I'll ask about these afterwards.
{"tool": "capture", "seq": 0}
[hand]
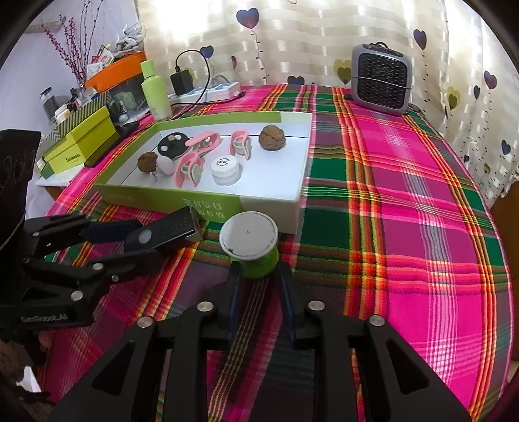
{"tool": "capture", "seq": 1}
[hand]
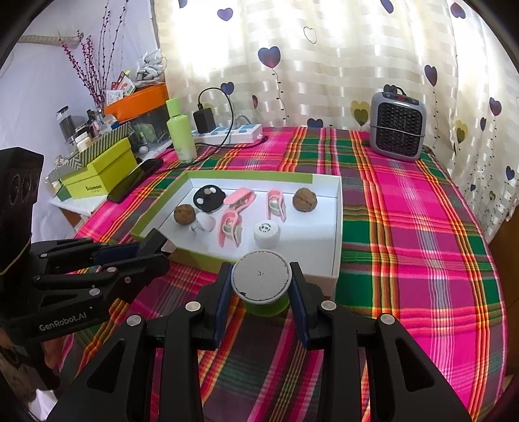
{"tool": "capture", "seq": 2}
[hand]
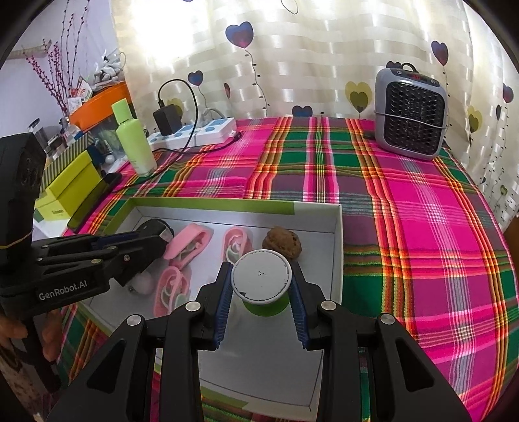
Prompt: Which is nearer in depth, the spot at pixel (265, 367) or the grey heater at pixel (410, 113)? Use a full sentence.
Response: Comparing how far the spot at pixel (265, 367) and the grey heater at pixel (410, 113) are from the camera, the nearer is the spot at pixel (265, 367).

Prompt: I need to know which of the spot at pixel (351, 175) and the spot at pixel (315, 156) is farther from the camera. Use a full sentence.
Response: From the camera's viewpoint, the farther of the spot at pixel (351, 175) and the spot at pixel (315, 156) is the spot at pixel (315, 156).

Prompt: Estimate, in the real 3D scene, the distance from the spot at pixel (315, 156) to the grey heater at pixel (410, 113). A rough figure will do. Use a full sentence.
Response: The distance from the spot at pixel (315, 156) to the grey heater at pixel (410, 113) is 161 mm.

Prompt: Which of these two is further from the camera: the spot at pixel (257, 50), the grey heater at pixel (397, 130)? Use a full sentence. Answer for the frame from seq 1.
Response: As for the spot at pixel (257, 50) and the grey heater at pixel (397, 130), the farther away is the spot at pixel (257, 50).

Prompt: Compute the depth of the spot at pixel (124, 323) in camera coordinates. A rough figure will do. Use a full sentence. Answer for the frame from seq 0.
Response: Measured from the camera, the spot at pixel (124, 323) is 113 mm away.

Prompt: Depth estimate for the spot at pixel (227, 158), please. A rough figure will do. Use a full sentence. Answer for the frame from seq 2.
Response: Relative to the camera, the spot at pixel (227, 158) sits at a depth of 298 mm.

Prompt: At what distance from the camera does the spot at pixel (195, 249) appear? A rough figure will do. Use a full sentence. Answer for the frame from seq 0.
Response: The distance between the camera and the spot at pixel (195, 249) comes out to 150 mm.

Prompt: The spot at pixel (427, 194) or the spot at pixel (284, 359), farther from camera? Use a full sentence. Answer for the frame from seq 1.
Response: Between the spot at pixel (427, 194) and the spot at pixel (284, 359), the more distant from the lens is the spot at pixel (427, 194).

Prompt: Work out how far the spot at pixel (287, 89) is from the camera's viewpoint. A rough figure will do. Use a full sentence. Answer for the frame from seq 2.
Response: The z-distance from the camera to the spot at pixel (287, 89) is 372 mm.

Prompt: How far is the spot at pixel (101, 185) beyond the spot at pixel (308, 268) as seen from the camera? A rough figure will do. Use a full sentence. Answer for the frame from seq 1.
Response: Measured from the camera, the spot at pixel (101, 185) sits behind the spot at pixel (308, 268) by 203 mm.

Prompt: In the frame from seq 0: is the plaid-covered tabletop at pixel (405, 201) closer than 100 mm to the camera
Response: no

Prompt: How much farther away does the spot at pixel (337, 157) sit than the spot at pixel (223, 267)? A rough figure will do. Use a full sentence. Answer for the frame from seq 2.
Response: The spot at pixel (337, 157) is more remote from the camera than the spot at pixel (223, 267) by 143 mm.

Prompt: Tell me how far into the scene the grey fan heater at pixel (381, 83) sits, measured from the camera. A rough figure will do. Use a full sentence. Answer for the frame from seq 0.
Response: From the lens, the grey fan heater at pixel (381, 83) is about 242 mm away.

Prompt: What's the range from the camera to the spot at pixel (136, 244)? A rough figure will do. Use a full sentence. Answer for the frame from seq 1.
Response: The image puts the spot at pixel (136, 244) at a depth of 150 mm.

